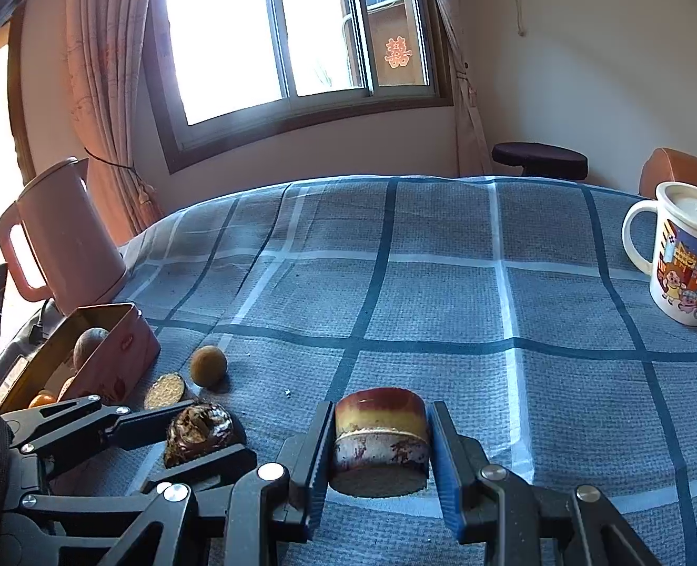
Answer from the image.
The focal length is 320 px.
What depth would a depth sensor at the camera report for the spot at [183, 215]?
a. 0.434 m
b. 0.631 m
a
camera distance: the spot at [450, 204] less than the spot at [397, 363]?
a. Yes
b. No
b
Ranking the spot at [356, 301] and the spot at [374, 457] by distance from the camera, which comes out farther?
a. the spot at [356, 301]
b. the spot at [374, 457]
a
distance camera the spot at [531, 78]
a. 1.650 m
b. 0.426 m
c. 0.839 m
a
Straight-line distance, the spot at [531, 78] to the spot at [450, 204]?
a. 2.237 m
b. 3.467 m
a
